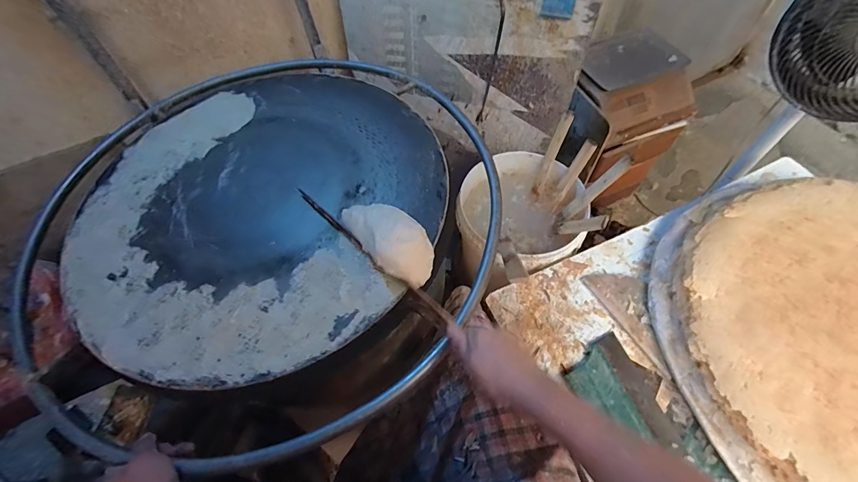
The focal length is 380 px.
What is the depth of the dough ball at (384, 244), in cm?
56.9
